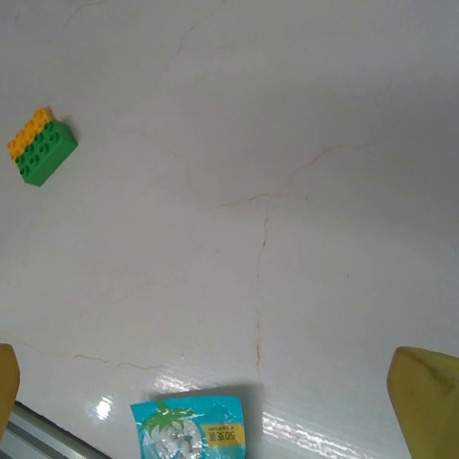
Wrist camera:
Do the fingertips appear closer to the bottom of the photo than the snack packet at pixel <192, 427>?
no

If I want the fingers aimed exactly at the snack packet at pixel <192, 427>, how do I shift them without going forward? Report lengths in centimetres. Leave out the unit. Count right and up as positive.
(-0.6, -16.5)

